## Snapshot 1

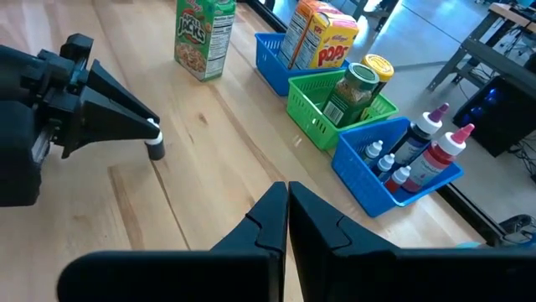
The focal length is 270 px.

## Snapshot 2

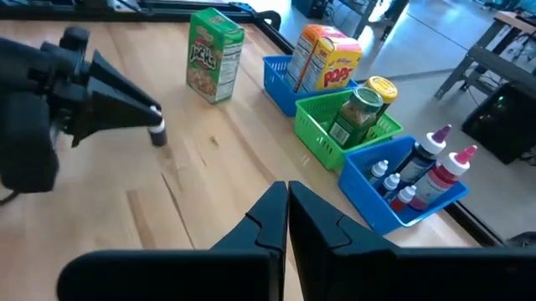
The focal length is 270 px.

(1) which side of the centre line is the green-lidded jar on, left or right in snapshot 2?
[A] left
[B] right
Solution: B
